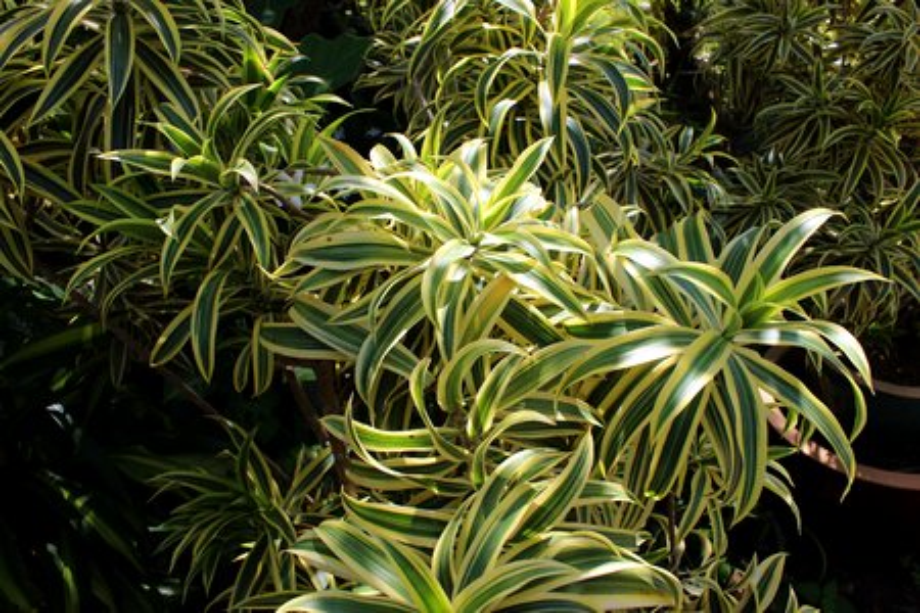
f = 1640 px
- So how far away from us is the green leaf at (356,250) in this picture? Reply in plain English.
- The green leaf at (356,250) appears at a camera distance of 1.55 m.
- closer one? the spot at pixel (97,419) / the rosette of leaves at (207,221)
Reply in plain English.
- Between the spot at pixel (97,419) and the rosette of leaves at (207,221), the one closer to the camera is the rosette of leaves at (207,221).
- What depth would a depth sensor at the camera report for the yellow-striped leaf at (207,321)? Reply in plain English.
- The camera is separated from the yellow-striped leaf at (207,321) by 1.65 m.
